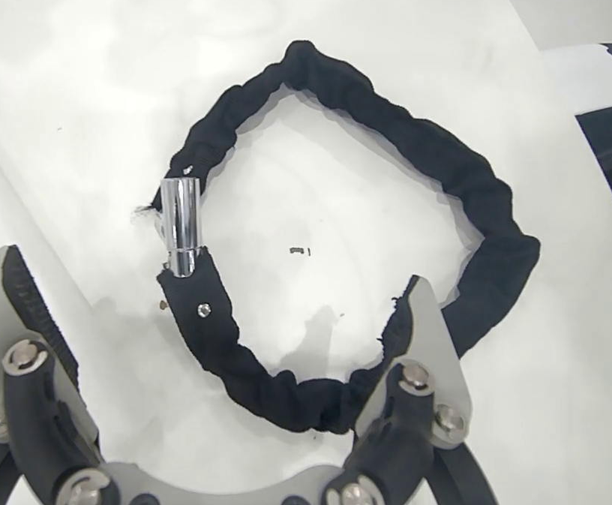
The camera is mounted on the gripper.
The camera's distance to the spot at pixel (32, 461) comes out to 5.6 cm.
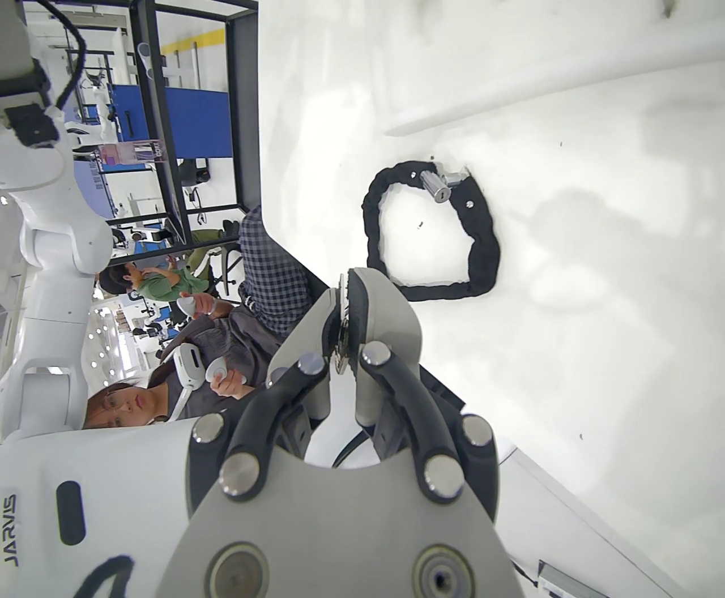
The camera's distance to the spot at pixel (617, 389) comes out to 24.7 cm.
